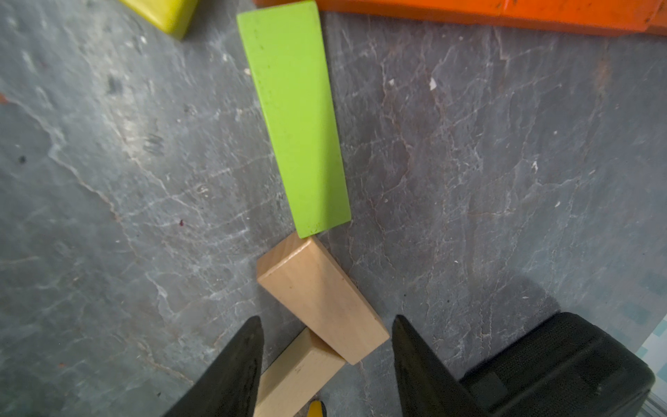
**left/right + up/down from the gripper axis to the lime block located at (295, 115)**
Left 1.2 centimeters / up 7.6 centimeters

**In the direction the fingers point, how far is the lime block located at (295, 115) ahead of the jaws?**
2.3 centimeters

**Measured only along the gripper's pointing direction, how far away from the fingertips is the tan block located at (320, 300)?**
2.1 centimeters

